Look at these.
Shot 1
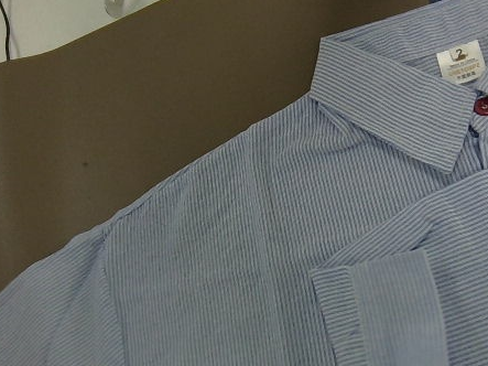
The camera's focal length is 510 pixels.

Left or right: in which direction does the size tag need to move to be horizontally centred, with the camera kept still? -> left
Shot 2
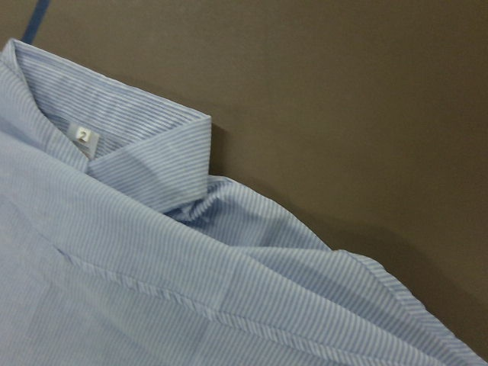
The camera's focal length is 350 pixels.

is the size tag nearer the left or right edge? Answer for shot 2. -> left
